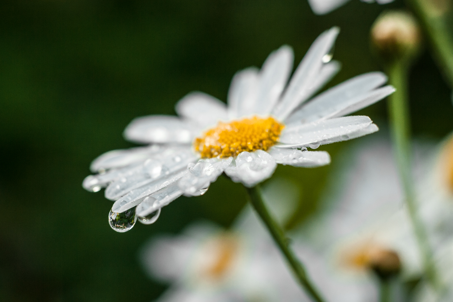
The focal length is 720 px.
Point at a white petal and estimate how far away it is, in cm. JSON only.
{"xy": [343, 99], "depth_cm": 9.3}
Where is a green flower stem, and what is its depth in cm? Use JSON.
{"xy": [404, 160], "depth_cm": 10.0}
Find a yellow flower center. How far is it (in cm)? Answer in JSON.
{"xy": [238, 137], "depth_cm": 9.9}
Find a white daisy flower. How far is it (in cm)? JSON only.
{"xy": [237, 133], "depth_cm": 10.0}
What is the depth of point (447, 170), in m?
0.13
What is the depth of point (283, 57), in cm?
11.0
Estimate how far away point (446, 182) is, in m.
0.13
